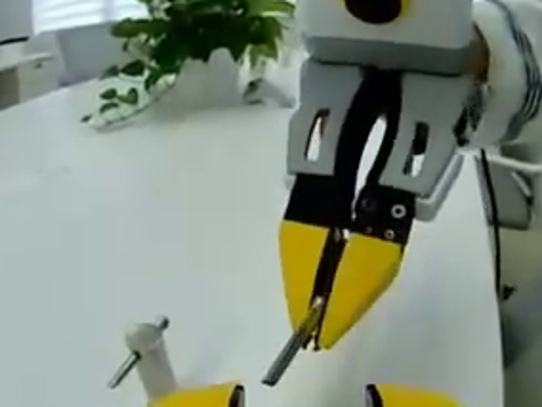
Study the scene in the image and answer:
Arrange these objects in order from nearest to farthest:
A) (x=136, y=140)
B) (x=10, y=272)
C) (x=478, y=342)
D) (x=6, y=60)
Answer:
(x=478, y=342)
(x=10, y=272)
(x=136, y=140)
(x=6, y=60)

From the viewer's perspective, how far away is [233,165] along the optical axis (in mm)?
563

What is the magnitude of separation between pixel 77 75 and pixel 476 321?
1389mm

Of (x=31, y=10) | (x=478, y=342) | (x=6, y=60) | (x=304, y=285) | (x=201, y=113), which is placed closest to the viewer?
(x=304, y=285)

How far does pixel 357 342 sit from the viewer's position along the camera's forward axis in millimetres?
271

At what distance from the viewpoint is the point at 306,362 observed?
25.6 cm

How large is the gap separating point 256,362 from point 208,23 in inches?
28.27

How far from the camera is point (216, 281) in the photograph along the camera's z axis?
33.2 cm

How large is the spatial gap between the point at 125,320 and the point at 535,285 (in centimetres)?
32.5

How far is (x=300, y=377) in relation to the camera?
0.244m

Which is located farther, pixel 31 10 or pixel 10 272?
pixel 31 10

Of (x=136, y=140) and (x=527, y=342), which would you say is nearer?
(x=527, y=342)

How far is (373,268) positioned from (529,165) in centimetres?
106.7

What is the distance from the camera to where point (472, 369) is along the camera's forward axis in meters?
0.239

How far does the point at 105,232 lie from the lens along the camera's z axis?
1.310ft

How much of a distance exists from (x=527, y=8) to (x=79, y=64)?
54.96 inches

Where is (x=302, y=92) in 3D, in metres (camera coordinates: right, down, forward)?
(0.015, -0.053, 0.188)

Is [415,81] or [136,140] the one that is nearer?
[415,81]

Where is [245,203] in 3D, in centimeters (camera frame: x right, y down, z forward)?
(-2.9, 0.0, 46.1)

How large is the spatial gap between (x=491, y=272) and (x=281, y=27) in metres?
0.811

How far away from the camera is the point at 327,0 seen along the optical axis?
0.146m

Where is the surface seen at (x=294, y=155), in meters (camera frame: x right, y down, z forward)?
(0.010, -0.021, 0.177)

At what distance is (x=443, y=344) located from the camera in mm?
263
